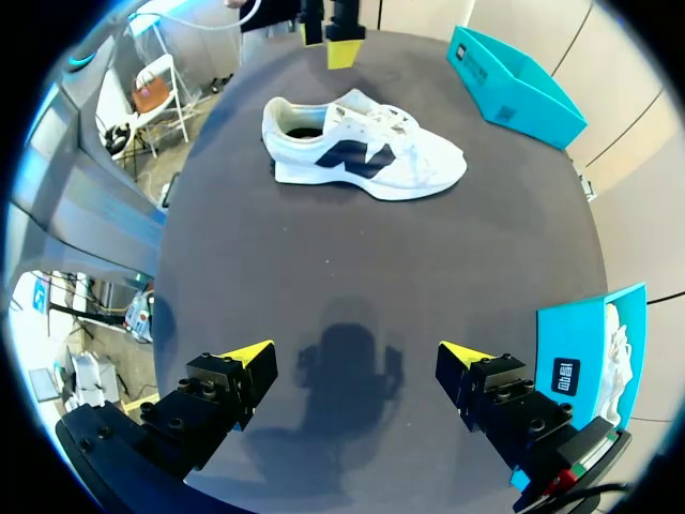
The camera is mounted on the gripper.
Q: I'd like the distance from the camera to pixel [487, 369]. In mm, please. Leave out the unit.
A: 71
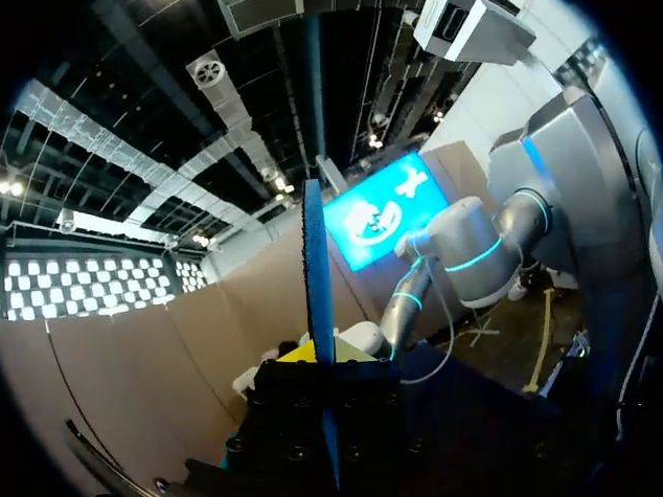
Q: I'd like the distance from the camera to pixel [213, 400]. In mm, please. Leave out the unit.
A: 1725
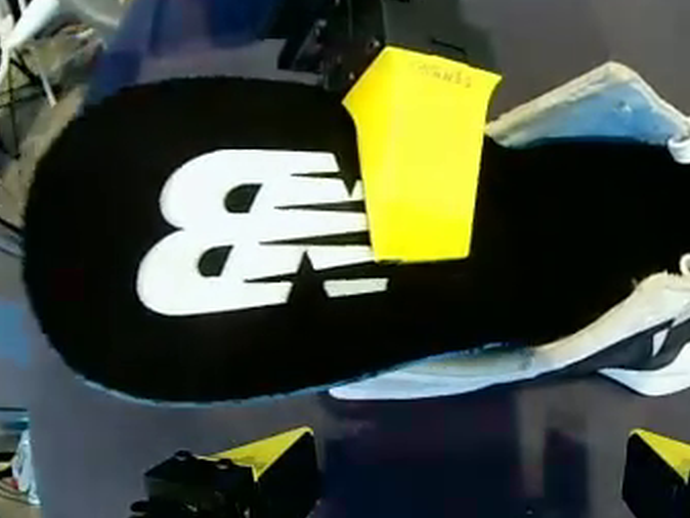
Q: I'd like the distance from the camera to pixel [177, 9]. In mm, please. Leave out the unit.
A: 332
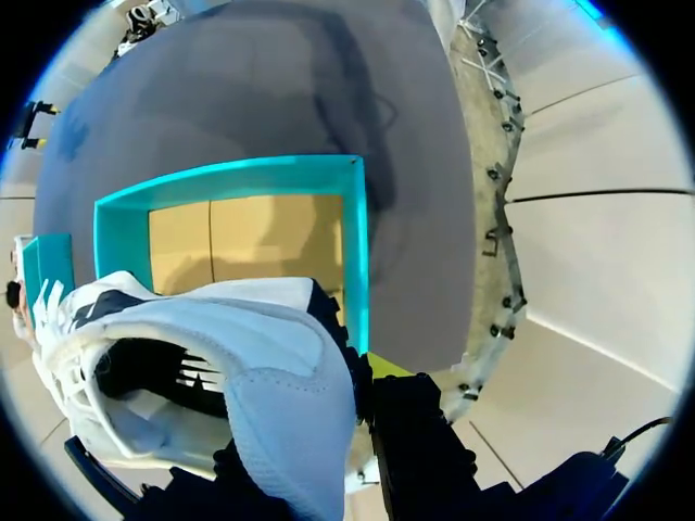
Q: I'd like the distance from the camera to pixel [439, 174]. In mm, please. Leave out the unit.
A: 346
